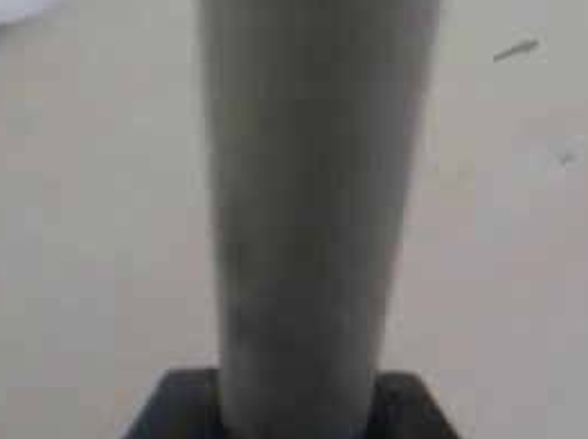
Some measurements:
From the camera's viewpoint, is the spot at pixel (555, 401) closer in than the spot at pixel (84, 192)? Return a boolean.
false
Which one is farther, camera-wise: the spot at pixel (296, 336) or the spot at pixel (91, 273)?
the spot at pixel (91, 273)
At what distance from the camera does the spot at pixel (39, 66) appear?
25.7 centimeters
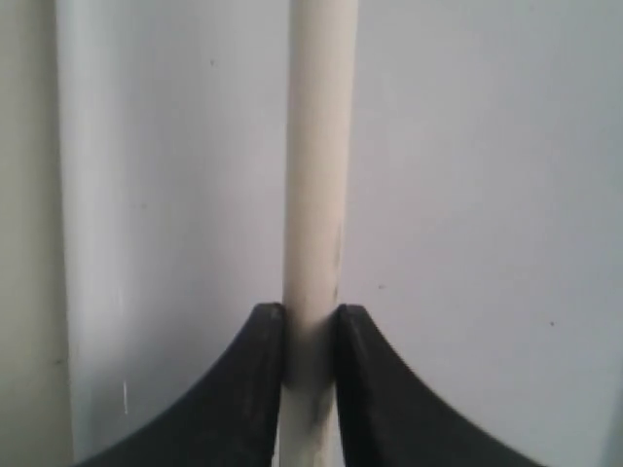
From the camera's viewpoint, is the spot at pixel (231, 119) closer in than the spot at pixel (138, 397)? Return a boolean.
true
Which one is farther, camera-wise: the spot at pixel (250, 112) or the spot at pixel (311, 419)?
the spot at pixel (250, 112)
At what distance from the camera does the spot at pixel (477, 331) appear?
15.5 centimeters
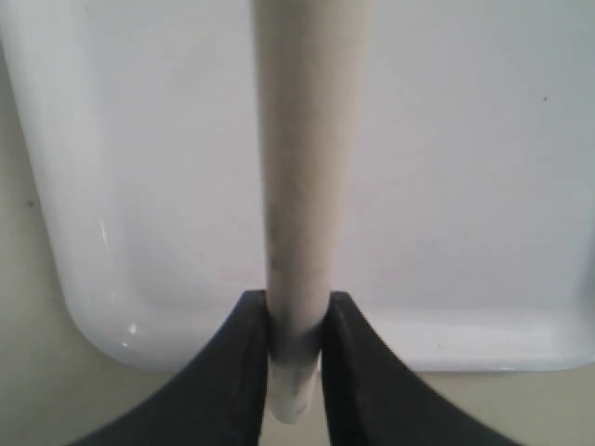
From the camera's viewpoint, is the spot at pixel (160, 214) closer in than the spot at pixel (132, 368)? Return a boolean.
true
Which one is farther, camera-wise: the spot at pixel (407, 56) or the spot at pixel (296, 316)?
the spot at pixel (407, 56)
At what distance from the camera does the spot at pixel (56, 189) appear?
14.4 centimeters
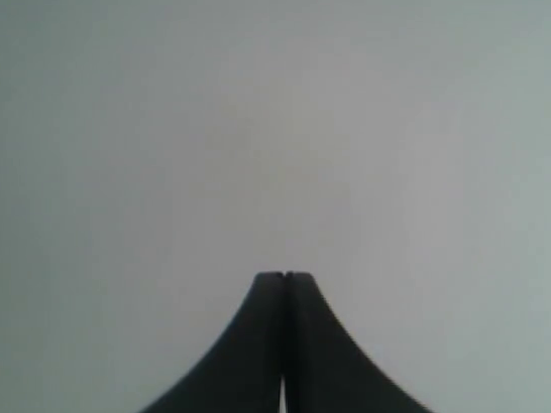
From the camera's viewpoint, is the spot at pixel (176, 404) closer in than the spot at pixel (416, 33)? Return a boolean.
true
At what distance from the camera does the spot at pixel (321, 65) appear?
36.2 centimeters
